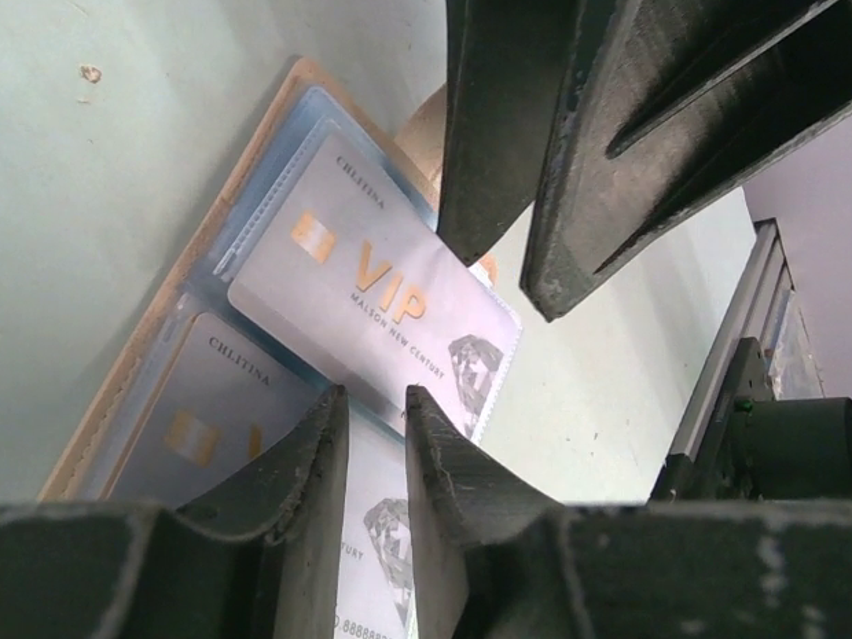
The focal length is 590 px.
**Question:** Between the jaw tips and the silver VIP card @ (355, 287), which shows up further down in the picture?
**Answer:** The jaw tips.

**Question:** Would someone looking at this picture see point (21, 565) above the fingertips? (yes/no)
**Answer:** No.

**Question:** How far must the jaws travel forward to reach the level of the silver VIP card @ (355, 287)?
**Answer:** 2.4 cm.

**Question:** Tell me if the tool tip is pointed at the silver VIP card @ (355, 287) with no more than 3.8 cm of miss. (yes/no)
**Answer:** Yes.

